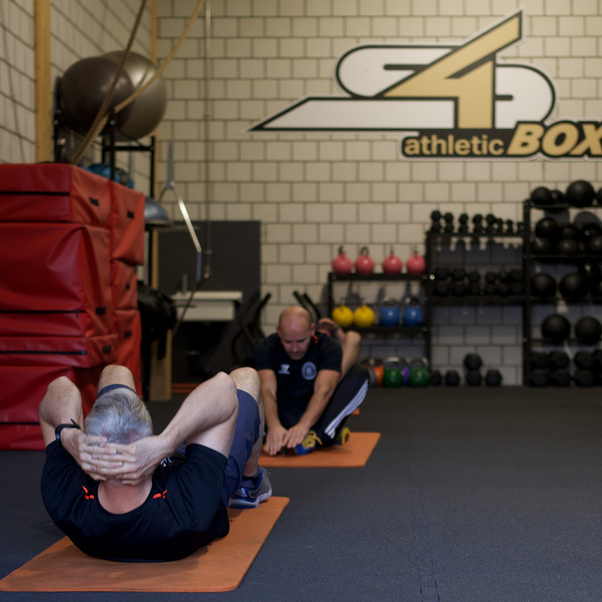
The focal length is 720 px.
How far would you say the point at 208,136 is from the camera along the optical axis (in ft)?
26.3

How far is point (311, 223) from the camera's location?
8.05 m

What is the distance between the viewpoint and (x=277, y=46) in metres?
7.98

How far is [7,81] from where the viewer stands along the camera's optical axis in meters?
4.81

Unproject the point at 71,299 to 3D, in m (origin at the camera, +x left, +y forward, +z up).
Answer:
(1.30, 4.10, 0.01)

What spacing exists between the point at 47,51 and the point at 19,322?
7.60 ft

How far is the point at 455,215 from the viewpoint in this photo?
314 inches

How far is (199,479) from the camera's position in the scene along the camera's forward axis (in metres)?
2.10

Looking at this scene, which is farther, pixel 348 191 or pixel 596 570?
pixel 348 191

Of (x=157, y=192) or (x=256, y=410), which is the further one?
(x=157, y=192)

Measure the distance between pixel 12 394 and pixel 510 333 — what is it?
5576 millimetres

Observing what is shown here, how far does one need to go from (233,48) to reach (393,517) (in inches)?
252

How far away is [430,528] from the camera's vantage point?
2.69m

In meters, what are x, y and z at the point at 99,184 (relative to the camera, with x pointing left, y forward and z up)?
(1.25, 4.49, 0.72)

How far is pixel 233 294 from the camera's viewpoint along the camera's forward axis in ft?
24.1

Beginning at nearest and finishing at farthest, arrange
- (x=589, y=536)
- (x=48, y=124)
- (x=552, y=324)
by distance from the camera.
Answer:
(x=589, y=536)
(x=48, y=124)
(x=552, y=324)

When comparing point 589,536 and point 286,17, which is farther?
point 286,17

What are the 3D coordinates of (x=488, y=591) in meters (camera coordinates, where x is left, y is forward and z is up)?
(-0.53, 2.04, -0.82)

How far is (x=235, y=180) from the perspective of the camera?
26.3ft

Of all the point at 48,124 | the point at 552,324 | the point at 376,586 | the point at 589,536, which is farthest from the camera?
the point at 552,324

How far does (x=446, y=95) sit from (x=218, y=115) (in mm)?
2505

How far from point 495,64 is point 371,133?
154 cm

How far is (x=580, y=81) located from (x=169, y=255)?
4884 mm
